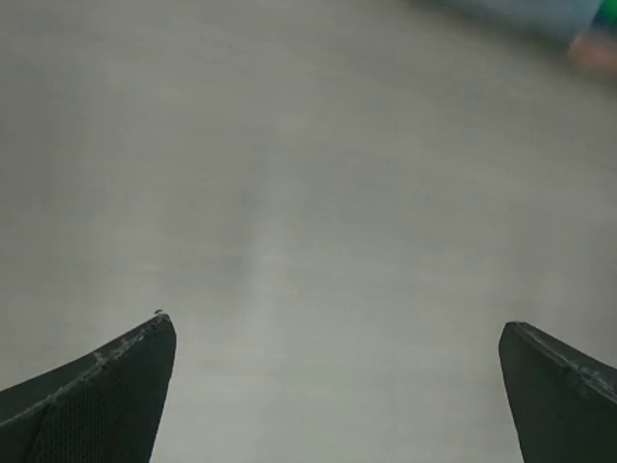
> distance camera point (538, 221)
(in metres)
I'd say 0.441 m.
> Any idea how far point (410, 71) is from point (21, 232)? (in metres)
Best guess: 0.281 m.
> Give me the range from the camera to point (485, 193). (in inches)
Around 16.7 in.
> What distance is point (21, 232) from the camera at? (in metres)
I'd estimate 0.325 m.
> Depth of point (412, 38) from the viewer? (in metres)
Close to 0.409 m.
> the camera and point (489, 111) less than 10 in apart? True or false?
false
